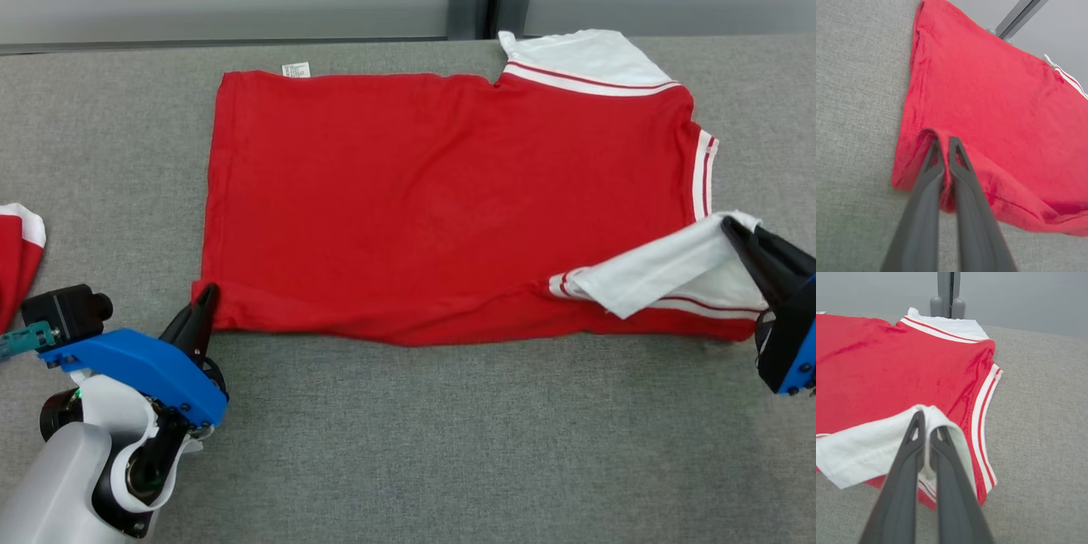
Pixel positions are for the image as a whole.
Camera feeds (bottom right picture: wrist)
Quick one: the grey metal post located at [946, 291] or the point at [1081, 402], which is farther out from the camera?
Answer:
The grey metal post located at [946, 291] is the more distant one.
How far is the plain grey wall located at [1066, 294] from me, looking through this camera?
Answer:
Somewhere near 48.1 cm.
